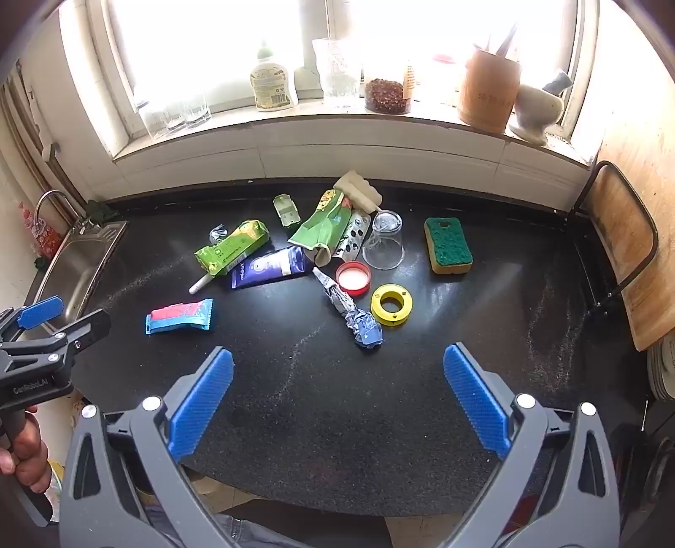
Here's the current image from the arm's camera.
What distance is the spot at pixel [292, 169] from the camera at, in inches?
18.2 inches
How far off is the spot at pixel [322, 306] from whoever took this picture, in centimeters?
37.1 centimeters
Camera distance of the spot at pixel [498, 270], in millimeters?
384 millimeters
